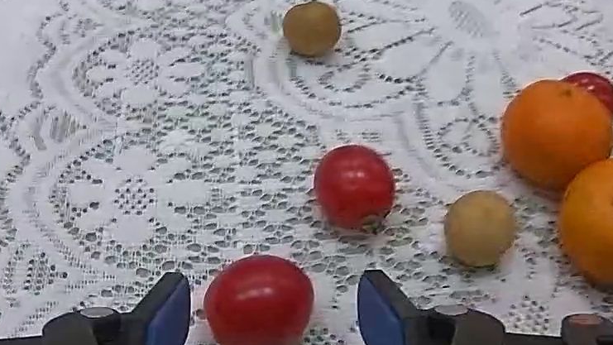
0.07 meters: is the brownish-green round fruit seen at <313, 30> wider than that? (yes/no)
No.
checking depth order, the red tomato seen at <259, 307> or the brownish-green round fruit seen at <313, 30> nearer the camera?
Should be the red tomato.
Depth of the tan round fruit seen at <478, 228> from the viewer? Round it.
0.20 meters, roughly.
